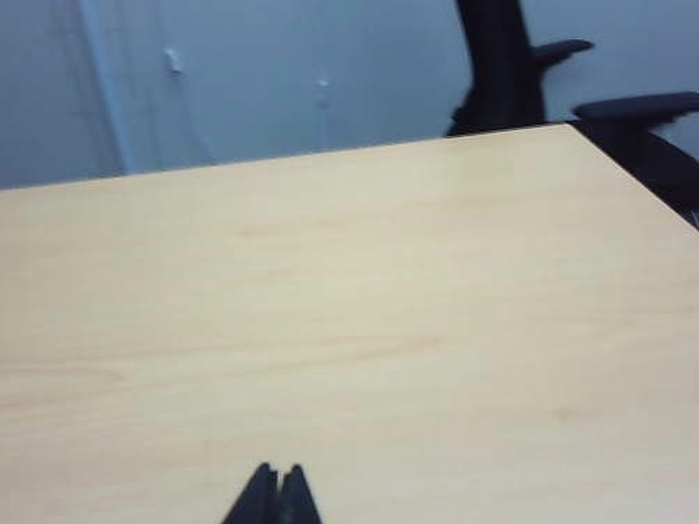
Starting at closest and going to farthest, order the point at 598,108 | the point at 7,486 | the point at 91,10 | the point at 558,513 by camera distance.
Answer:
the point at 558,513
the point at 7,486
the point at 598,108
the point at 91,10

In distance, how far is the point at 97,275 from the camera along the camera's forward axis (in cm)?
52.4

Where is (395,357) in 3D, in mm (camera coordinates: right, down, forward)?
(28, 58, 387)

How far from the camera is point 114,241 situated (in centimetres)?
57.7

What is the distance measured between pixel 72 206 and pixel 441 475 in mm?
519

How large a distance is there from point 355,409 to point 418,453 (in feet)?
0.154

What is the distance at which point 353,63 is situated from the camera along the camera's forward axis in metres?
1.907

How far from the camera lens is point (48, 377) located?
40.5 centimetres

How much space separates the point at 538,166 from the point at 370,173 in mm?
170

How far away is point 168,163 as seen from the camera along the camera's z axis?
80.02 inches

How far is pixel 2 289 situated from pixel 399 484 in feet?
1.255

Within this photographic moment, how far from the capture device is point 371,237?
534 mm

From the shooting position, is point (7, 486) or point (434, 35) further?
point (434, 35)

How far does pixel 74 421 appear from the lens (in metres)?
0.365

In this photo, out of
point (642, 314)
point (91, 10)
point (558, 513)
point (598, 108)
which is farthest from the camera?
point (91, 10)

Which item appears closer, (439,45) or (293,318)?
(293,318)

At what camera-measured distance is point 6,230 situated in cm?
62.7

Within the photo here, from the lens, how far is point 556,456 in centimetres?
30.8

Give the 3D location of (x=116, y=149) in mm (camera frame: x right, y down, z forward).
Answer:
(-735, -357, 2002)

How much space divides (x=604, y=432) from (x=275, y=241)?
311mm

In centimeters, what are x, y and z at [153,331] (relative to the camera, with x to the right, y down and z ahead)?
(-13.5, 4.8, 44.0)

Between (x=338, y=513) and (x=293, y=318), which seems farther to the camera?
(x=293, y=318)

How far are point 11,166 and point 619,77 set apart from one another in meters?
1.905
